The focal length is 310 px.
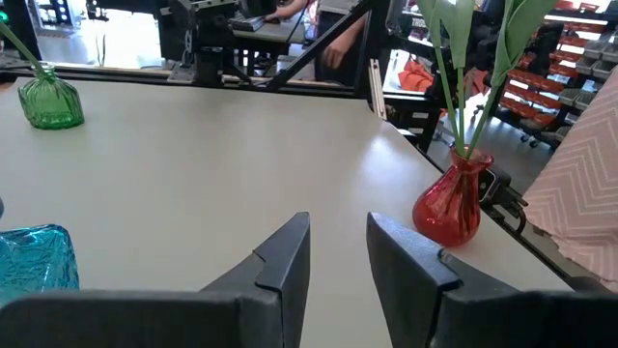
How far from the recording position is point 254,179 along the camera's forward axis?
41.2 centimetres

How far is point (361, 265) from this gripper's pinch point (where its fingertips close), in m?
0.209

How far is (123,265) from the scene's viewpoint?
10.39 inches

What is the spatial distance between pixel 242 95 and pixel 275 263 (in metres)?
0.681

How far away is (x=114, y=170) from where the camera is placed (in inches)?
15.06

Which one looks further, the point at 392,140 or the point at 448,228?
the point at 392,140

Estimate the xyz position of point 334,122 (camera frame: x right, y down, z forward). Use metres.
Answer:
(0.047, -0.111, 0.634)

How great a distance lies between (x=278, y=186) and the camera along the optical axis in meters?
0.406

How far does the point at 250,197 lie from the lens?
374mm

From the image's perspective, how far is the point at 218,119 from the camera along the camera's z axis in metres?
0.567

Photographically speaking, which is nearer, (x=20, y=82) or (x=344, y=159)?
(x=344, y=159)

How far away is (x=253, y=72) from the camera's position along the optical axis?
0.793m

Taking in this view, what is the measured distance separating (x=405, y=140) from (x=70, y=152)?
0.535m

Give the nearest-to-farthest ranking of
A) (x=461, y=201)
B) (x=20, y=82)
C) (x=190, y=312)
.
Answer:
(x=190, y=312)
(x=461, y=201)
(x=20, y=82)

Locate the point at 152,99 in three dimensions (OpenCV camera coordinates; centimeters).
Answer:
(-31.0, -15.2, 60.5)

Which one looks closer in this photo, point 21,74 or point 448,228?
point 448,228

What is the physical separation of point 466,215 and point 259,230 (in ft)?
0.714

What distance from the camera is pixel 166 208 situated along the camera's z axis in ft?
1.106

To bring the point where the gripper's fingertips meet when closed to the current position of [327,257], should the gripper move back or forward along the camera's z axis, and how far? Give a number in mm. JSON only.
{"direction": "forward", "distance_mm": 197}

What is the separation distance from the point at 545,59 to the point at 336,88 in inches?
19.50

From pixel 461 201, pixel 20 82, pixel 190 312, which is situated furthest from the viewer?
pixel 20 82

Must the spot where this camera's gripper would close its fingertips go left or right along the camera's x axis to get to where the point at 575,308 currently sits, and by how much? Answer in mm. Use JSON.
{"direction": "right", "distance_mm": 19}

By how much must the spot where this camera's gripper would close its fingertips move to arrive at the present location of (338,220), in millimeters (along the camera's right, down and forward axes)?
(21, 31, 251)

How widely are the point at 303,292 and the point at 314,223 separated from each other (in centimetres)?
26.1

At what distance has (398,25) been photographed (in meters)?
0.715

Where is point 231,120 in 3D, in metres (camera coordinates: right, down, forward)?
(-0.146, -0.103, 0.570)

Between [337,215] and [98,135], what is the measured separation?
1.207ft
